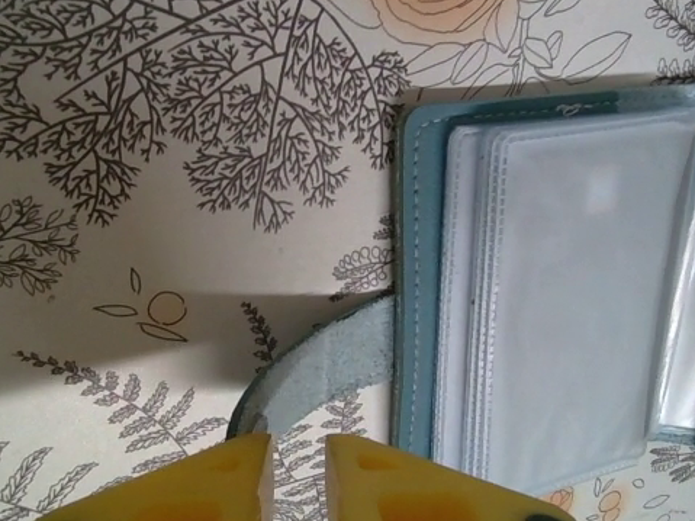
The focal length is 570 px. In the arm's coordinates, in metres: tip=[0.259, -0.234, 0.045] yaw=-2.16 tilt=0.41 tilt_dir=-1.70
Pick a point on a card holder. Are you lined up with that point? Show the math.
Card holder: at (418, 280)
Where the gripper would land: (253, 386)
Offset right in the picture ≈ 0.038 m
Offset up in the picture ≈ 0.019 m
Picture right, in the arm's axes = (cos(yaw), sin(yaw)) = (cos(-2.16), sin(-2.16)) = (-0.556, -0.831)
Picture up, in the arm's axes = (-sin(yaw), cos(yaw)) = (0.831, -0.556)
Move = offset right * picture right + offset up * picture up = 0.038 * (-0.556, -0.831) + 0.019 * (0.831, -0.556) = (-0.005, -0.042) m
Goal = tip + move = (0.259, -0.234) + (-0.005, -0.042) = (0.254, -0.276) m
Length of the move = sqrt((-0.005)^2 + (-0.042)^2) = 0.042 m
Lined up (within 0.02 m)? 0.042 >= 0.02, so no
